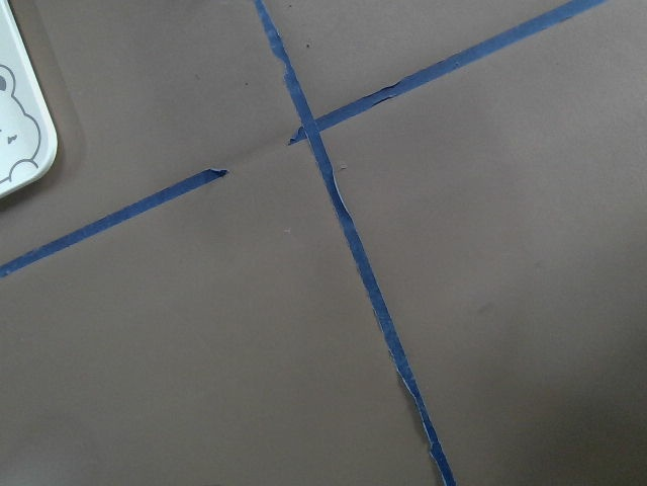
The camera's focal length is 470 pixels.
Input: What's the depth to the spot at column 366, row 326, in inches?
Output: Approximately 13.8 inches.
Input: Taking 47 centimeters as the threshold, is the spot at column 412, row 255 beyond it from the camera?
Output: nope
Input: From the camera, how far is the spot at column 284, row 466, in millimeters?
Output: Roughly 367 millimeters from the viewpoint.
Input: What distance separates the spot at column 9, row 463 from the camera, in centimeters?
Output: Close to 41.5 centimeters.
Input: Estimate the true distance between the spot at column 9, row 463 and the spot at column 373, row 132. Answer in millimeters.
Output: I get 429 millimeters.
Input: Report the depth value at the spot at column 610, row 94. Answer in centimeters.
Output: Maybe 31.4 centimeters.
